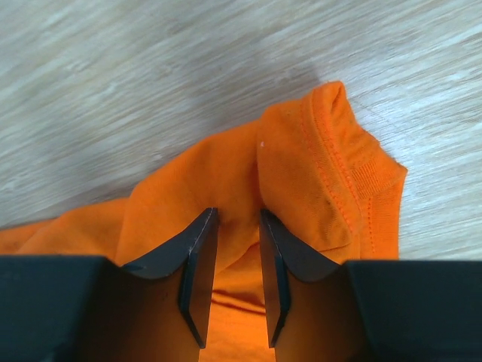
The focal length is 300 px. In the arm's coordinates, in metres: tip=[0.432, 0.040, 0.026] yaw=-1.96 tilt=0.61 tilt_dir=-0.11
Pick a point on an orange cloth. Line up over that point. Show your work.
Orange cloth: pixel (303, 162)
Going straight down, the gripper lands at: (236, 216)
Error right in the image ≈ 0.031 m
Error up in the image ≈ 0.036 m
Image right, in the arm's axes = (cos(yaw), sin(yaw)) = (cos(-1.96), sin(-1.96)) = (-0.379, -0.925)
Image up, in the arm's axes = (-sin(yaw), cos(yaw)) = (0.925, -0.379)
Move = error right × image right + error up × image up = 0.031 × (-0.379, -0.925) + 0.036 × (0.925, -0.379) = (0.022, -0.042) m
Goal = tip + move = (0.432, 0.040) + (0.022, -0.042) = (0.454, -0.002) m
Distance to move = √(0.022² + (-0.042)²) = 0.047 m
Lined up before moving (within 0.02 m)? 0.047 ≥ 0.02, so no
